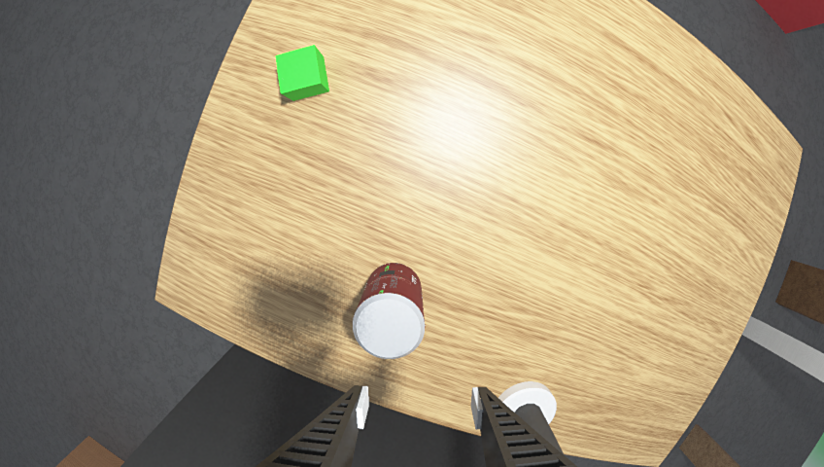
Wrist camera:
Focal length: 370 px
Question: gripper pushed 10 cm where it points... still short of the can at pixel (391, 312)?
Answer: yes

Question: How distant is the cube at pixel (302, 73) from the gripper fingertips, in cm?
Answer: 34.0 cm

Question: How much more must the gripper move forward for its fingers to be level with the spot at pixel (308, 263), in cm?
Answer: 28.3 cm

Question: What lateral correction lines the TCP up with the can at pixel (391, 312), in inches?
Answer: left by 1.0 in

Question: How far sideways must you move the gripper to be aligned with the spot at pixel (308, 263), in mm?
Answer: left by 137 mm

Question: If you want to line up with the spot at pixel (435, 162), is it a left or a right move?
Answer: right

